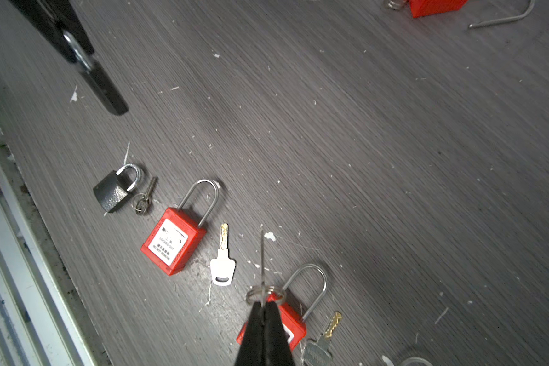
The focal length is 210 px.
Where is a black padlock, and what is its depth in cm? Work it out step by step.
Position in the image: (112, 191)
Opposite edges: (108, 174), (129, 196)
Size in pixels = √((129 − 108)² + (196 − 174)²) = 30 px
Actual size ≈ 3.2 cm
Depth = focal length × actual size / size in pixels = 210 × 3.2 / 30 = 22.4 cm
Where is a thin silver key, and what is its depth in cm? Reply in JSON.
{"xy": [142, 200], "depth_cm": 22.2}
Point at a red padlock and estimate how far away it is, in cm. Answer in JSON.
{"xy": [169, 246], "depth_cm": 19.2}
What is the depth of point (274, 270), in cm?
19.7
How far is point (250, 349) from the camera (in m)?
0.066
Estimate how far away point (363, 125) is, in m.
0.205
